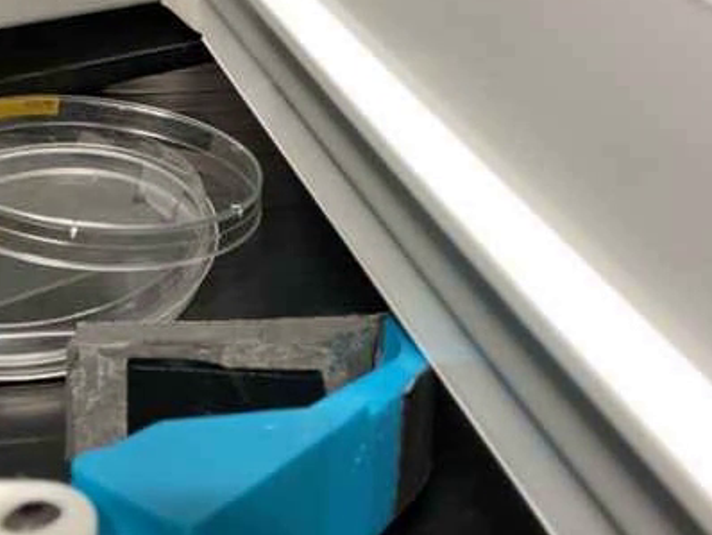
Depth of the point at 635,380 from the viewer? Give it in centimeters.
About 9.6 centimeters from the camera.

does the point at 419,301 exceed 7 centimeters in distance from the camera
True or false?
true

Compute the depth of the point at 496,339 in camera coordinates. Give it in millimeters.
128 millimeters.

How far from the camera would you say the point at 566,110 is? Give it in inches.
That's 4.2 inches.

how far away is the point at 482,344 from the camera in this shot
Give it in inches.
I'd estimate 5.3 inches.

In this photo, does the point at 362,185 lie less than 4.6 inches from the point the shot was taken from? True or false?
false

